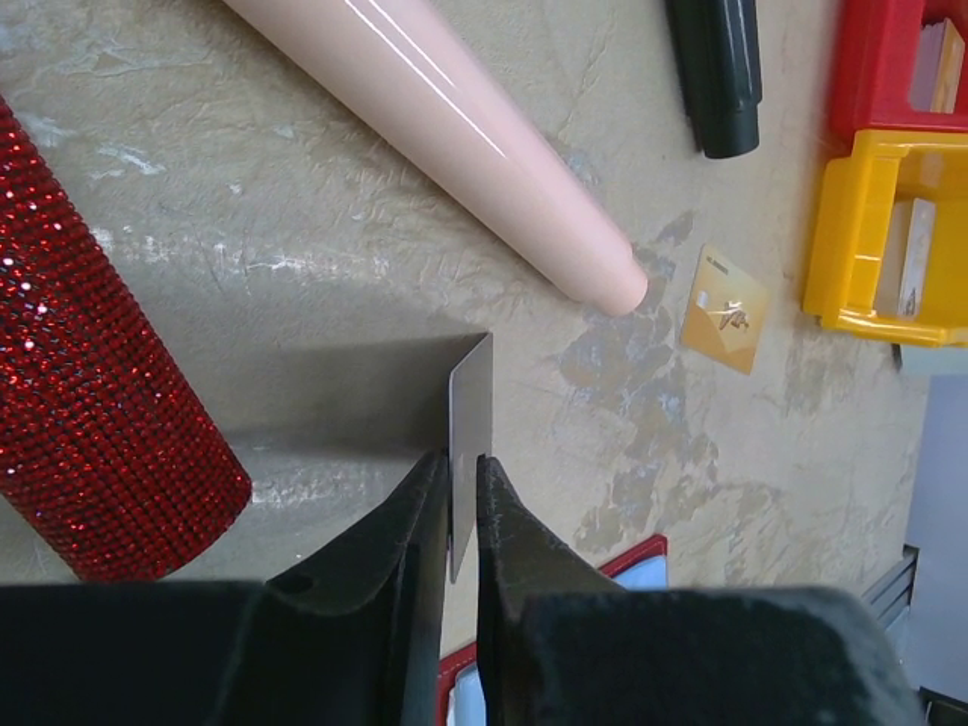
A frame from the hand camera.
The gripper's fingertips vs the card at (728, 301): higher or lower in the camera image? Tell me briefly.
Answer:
In the camera image, the gripper's fingertips appear lower than the card at (728, 301).
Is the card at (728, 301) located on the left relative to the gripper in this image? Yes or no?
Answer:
No
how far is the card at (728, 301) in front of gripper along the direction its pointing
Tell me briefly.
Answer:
The approach depth from the fingertips to the card at (728, 301) is about 16.5 centimeters.
